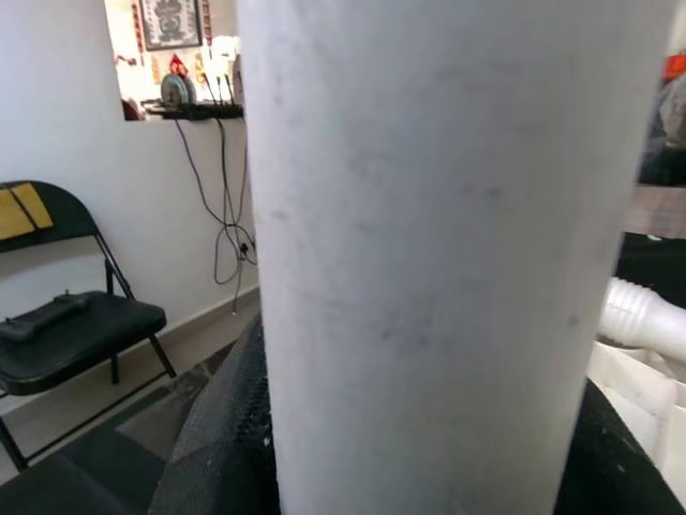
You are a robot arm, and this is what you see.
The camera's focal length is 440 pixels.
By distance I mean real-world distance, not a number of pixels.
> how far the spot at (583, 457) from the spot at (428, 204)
Best guess: 1.9 in.
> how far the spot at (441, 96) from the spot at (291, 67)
Best guess: 0.7 in.
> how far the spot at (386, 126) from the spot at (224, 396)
Best guess: 1.8 in.
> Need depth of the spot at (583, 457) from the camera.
It's about 2.6 in away.
